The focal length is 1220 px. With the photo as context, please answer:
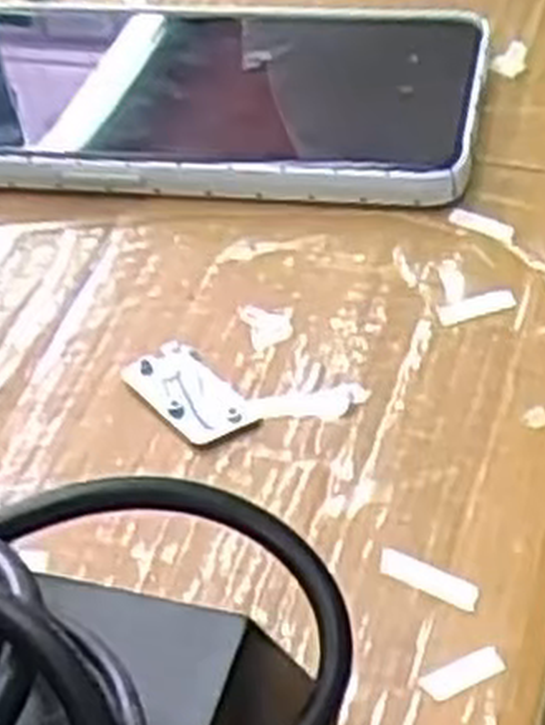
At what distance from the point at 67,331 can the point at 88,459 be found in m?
0.045

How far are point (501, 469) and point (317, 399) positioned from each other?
0.048 m

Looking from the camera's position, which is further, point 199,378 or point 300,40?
point 300,40

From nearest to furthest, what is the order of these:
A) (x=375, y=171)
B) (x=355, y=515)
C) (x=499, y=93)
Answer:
(x=355, y=515) → (x=375, y=171) → (x=499, y=93)

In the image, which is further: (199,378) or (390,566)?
(199,378)

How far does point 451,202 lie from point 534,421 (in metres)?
0.079

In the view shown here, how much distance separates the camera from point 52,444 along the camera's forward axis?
0.297 metres

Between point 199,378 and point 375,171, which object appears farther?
point 375,171

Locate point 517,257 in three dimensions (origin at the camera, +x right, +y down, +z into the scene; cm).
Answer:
(6.4, -2.7, 32.1)

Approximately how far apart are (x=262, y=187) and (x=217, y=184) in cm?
1.2

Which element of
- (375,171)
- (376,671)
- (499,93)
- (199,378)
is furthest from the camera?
(499,93)

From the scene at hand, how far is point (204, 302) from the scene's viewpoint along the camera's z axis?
324 mm

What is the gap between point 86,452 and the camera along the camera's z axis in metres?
0.293

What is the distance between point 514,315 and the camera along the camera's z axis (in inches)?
12.20

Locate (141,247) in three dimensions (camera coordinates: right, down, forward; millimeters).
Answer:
(-35, -31, 341)

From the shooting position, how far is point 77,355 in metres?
0.317

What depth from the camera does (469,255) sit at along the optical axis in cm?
32.4

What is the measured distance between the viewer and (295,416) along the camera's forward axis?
11.55 inches

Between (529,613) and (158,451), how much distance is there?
9.5cm

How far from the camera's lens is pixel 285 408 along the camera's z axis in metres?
0.294

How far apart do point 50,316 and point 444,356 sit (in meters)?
0.105

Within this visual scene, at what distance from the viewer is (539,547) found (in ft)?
0.861

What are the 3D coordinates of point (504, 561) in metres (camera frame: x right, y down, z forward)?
(0.050, 0.043, 0.261)
